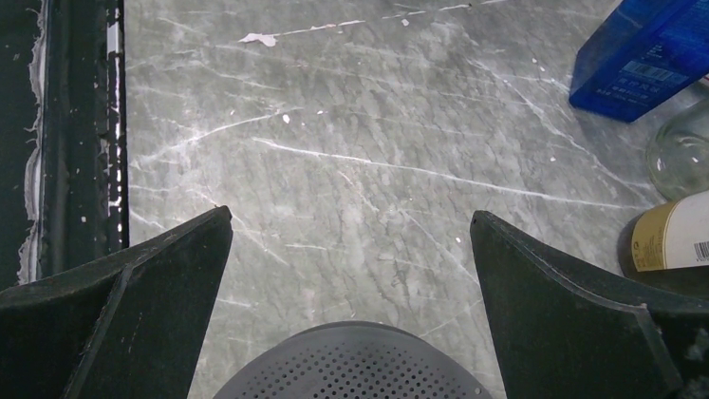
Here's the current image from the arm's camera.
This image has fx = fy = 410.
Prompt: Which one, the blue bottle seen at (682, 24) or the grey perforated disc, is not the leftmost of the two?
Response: The blue bottle.

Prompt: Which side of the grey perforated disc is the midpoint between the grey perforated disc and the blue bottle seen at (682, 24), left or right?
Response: Right.

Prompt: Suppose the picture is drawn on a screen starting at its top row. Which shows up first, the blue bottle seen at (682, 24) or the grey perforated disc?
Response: The blue bottle.

